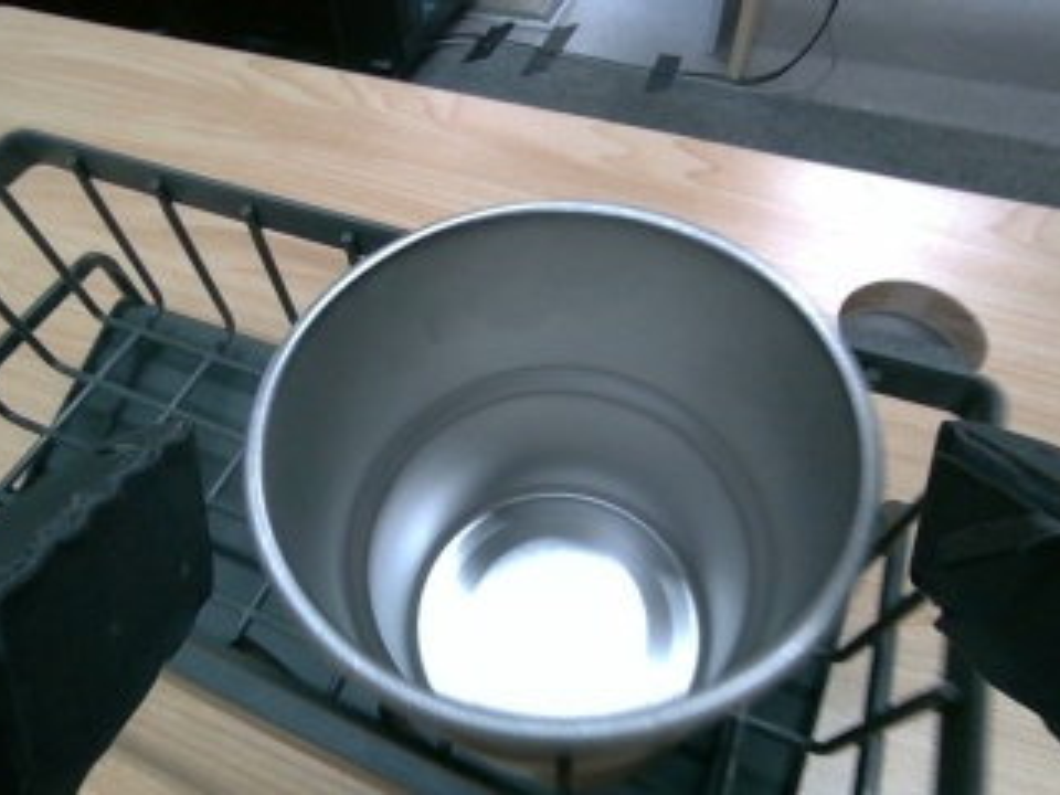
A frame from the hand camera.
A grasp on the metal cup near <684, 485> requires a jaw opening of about 0.077 m.
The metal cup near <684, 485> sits 0.134 m from the camera.
